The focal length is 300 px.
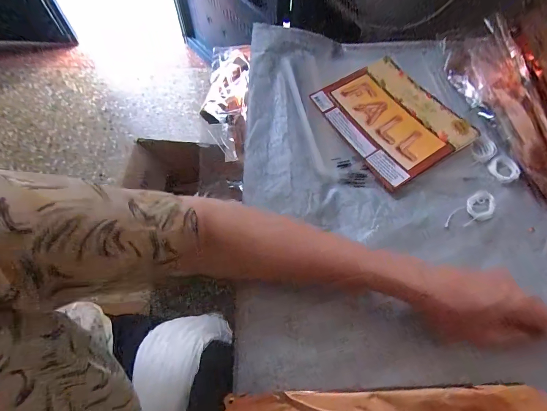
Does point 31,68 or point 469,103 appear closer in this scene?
point 469,103

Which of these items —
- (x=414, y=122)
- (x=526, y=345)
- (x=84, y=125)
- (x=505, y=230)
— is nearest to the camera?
(x=526, y=345)

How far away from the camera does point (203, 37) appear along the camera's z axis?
1.58 m

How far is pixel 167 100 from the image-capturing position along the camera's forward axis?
153.3 centimetres

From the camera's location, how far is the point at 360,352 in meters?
0.32

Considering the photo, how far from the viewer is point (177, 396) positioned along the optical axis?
0.37 metres

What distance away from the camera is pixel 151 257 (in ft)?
0.82

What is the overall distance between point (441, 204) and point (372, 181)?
91 millimetres

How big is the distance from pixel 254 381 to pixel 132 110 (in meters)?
1.48

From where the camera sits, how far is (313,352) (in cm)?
31.8

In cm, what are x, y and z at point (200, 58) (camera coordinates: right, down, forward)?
(-42.6, -86.1, 174.4)

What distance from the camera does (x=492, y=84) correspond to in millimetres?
441

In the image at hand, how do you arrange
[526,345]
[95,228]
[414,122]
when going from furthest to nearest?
[414,122], [526,345], [95,228]

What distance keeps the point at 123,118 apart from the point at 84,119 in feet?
0.67

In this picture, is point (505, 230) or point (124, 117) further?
point (124, 117)

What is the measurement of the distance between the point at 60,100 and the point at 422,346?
5.890ft

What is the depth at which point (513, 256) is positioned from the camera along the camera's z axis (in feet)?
1.17

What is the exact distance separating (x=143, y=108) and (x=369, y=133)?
52.66 inches

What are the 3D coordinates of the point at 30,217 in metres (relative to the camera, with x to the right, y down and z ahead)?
(-0.153, 0.008, 0.188)

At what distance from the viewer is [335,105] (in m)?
0.45

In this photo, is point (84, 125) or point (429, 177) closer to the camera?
point (429, 177)

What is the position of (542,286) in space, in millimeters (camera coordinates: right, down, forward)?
(317, 96, 343)

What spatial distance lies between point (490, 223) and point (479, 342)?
0.498 ft
